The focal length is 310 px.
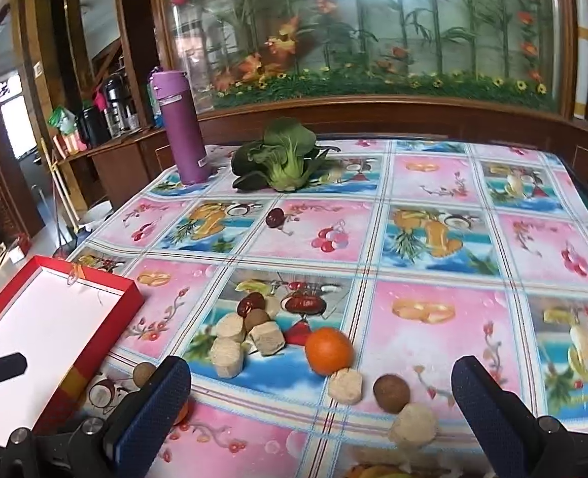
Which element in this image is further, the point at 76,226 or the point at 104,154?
the point at 76,226

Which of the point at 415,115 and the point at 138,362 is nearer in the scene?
the point at 138,362

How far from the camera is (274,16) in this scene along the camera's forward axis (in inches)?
42.82

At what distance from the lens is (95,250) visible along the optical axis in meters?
0.410

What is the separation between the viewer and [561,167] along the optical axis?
38.7 cm

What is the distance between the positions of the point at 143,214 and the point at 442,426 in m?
0.513

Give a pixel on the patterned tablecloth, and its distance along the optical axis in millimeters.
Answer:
(427,254), 295 millimeters

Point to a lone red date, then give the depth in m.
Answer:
[276, 217], 0.378 m

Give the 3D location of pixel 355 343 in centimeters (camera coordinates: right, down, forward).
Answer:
(4.7, 7.9, 22.5)

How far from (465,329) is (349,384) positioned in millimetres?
108

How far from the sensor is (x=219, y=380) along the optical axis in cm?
21.5

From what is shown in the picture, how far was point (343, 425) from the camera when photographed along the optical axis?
0.171m

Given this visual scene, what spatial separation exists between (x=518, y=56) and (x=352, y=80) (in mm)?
748

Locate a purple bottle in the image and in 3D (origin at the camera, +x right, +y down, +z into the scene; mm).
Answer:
[183, 127], at (-198, -200, 510)

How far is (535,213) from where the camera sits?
32.5 centimetres

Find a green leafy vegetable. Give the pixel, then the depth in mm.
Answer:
(282, 155), 427 mm

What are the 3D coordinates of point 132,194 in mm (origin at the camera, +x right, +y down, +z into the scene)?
(-899, -260, 1560)

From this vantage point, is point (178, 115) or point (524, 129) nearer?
point (178, 115)

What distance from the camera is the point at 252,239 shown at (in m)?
0.367

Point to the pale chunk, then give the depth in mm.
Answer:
[414, 425], 148 mm

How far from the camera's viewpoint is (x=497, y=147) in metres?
0.460

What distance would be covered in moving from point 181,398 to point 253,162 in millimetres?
373
